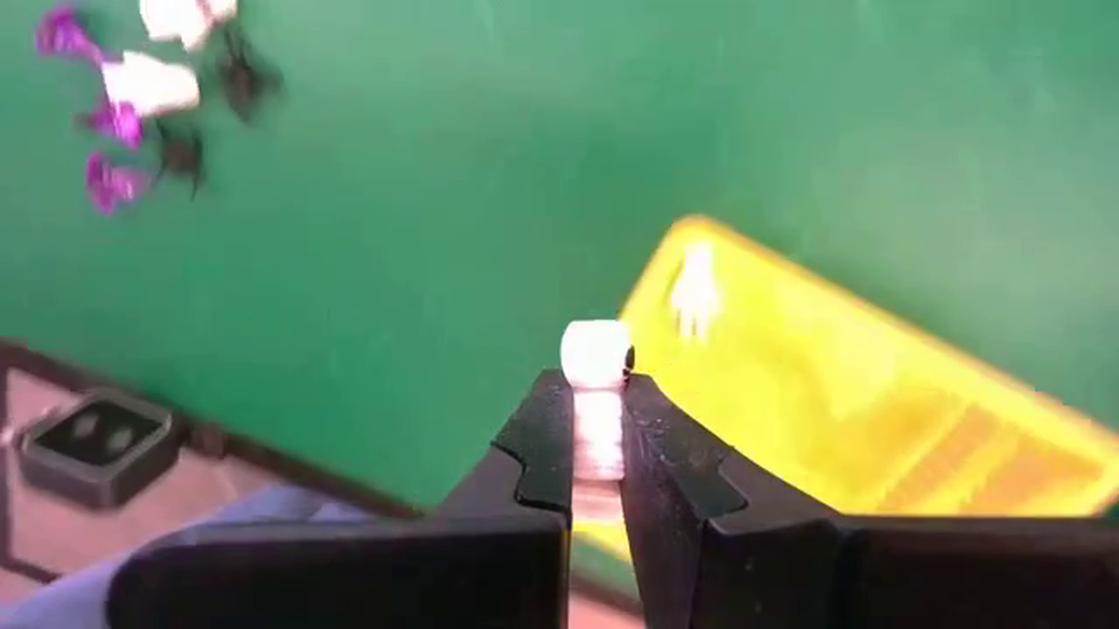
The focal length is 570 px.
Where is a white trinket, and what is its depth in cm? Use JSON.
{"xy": [595, 350], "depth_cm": 10.4}
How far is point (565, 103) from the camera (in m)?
0.204
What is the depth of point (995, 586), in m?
0.035
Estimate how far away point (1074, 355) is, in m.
0.209
